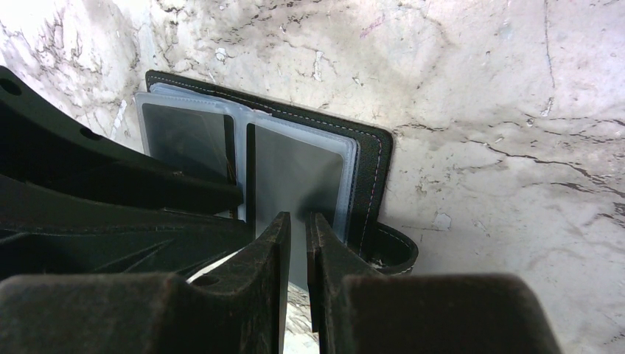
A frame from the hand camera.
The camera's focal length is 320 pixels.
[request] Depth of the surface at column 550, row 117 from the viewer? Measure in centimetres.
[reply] 9.3 centimetres
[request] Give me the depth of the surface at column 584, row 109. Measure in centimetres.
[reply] 8.8 centimetres
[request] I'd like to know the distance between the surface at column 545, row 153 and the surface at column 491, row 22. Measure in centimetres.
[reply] 4.3 centimetres
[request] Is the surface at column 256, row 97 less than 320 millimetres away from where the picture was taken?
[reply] yep
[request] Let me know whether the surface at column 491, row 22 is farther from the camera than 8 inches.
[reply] nope
